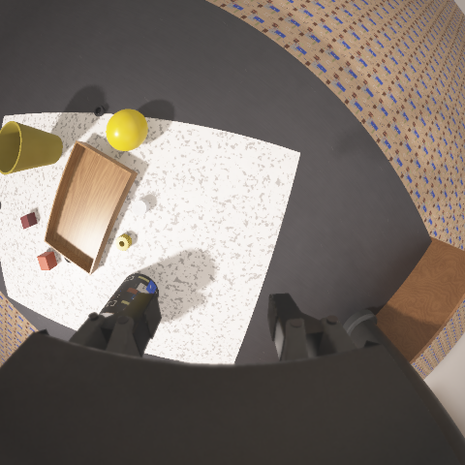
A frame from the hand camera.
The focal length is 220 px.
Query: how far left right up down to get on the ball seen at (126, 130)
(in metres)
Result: About 0.119 m to the left and 0.122 m up.
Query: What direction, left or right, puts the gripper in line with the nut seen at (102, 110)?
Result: I'm going with left.
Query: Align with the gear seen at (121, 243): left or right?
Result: Easy: left.
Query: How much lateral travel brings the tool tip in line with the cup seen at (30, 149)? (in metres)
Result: Maybe 0.261 m to the left.
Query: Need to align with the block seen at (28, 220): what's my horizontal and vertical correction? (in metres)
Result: Move 0.361 m to the left and 0.009 m up.
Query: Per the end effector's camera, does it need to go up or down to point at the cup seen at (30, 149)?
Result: Should be up.
